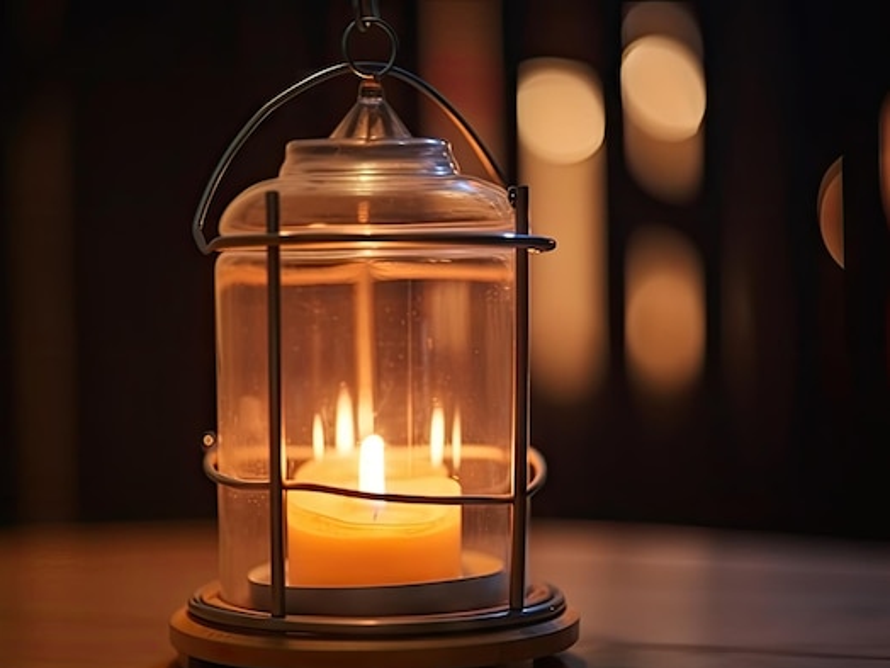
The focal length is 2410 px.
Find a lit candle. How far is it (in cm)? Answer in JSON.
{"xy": [374, 522], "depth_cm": 89.0}
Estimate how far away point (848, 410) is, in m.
1.409
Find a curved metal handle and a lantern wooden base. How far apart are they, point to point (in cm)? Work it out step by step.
Curved metal handle: pixel (304, 87), depth ≈ 93.5 cm
Lantern wooden base: pixel (367, 651), depth ≈ 85.2 cm
Offset across the image ≈ 21.0 cm
Depth offset = 93.5 - 85.2 = 8.3 cm
Straight-line distance = √(offset across the image² + depth offset²) = √(21.0² + 8.3²) = 22.6 cm
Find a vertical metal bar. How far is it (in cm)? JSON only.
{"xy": [520, 412], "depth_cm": 88.5}
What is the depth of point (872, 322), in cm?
139.4
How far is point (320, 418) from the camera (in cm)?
95.7
